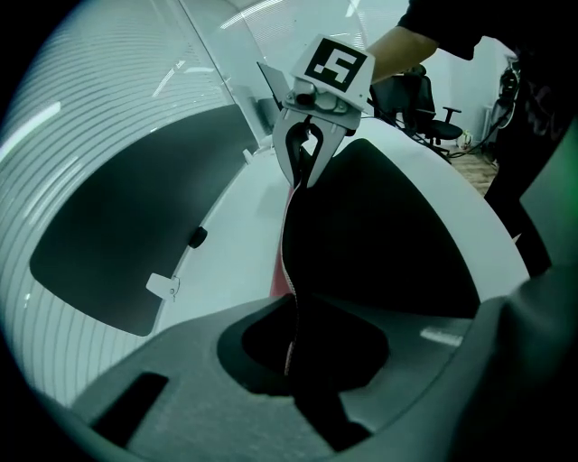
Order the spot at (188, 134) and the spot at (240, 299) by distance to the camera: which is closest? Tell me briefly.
Looks like the spot at (240, 299).
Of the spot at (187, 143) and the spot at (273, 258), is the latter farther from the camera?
No.
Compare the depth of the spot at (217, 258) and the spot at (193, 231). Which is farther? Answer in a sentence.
It would be the spot at (193, 231).
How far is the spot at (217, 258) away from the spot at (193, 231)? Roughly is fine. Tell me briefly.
roughly 118 millimeters
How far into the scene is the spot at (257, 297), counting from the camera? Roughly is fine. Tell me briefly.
Around 157 millimeters.
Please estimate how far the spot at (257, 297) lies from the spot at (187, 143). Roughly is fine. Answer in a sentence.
The distance is about 387 millimeters.
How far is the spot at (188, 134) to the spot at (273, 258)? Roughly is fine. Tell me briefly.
Straight line: 381 millimeters.
